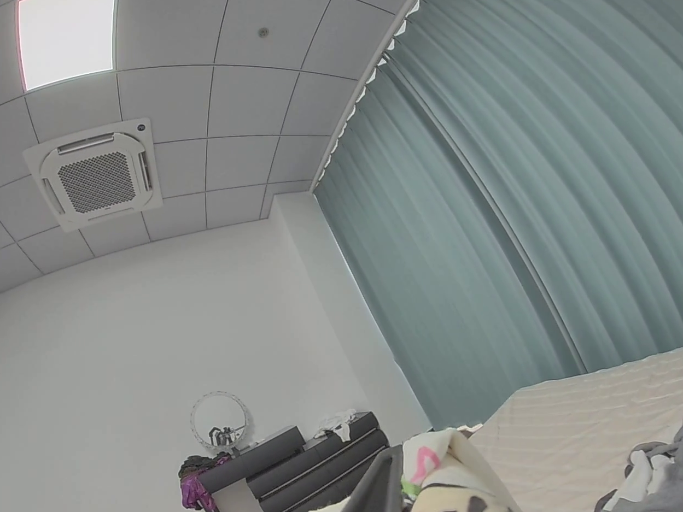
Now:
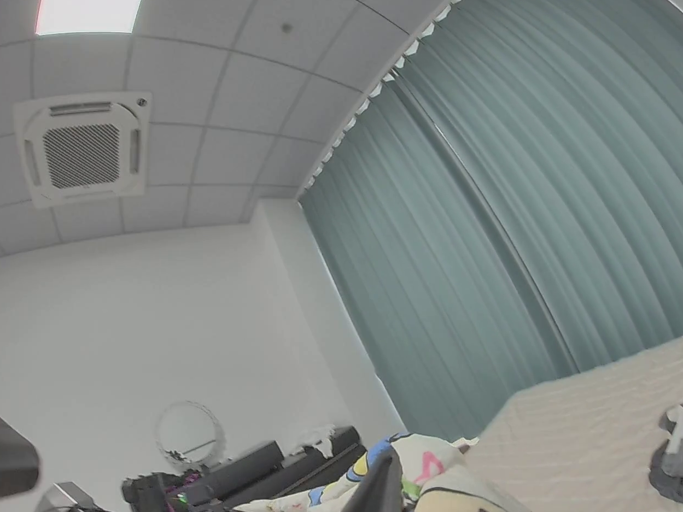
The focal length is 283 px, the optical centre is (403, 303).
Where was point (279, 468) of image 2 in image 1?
[300, 451]
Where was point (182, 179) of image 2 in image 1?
[196, 188]
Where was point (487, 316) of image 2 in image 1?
[493, 307]
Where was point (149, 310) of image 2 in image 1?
[180, 311]
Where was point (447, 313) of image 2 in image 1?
[455, 304]
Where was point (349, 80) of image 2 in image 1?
[341, 70]
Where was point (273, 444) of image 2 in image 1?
[295, 429]
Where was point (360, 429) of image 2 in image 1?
[378, 414]
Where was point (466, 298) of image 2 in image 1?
[472, 288]
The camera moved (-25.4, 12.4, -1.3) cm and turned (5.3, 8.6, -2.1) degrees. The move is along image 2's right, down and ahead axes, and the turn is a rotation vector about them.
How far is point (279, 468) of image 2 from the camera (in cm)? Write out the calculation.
Same point in image 1: (300, 451)
Lens distortion: too large to triangulate
Depth ≈ 177.9 cm
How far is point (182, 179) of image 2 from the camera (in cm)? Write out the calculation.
Same point in image 1: (196, 188)
Lens distortion: too large to triangulate
Depth ≈ 184.7 cm
